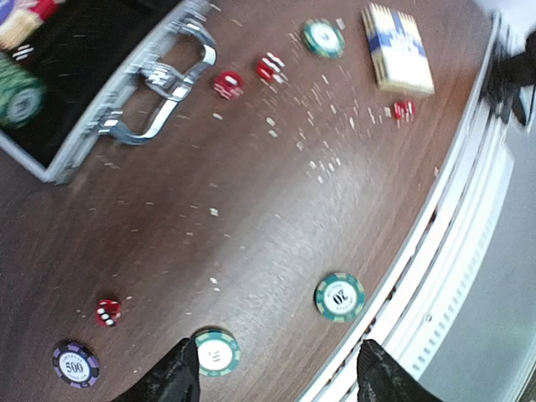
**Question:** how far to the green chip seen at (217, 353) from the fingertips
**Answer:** That's about 12.2 cm.

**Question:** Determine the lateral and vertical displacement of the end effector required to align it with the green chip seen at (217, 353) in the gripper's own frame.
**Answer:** Move 4.6 cm to the left and 9.2 cm down.

